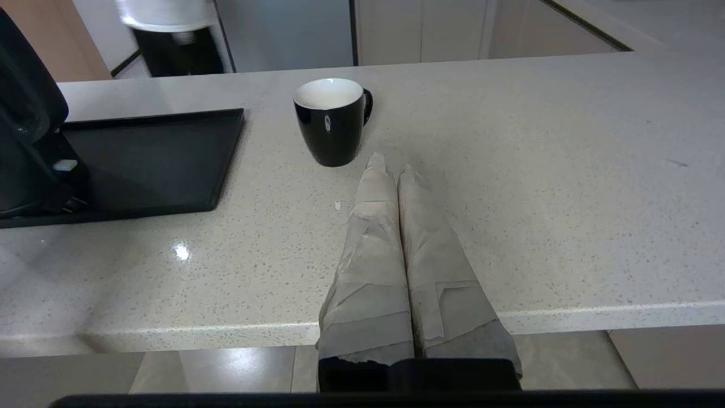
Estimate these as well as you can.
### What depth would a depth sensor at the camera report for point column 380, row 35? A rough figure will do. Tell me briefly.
Roughly 189 cm from the viewpoint.

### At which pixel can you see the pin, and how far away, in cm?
This image doesn't seem to have a pin in it.

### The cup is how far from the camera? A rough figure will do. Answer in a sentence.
Its depth is about 44 cm.

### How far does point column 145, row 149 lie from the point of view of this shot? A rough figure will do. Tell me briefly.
Approximately 55 cm.

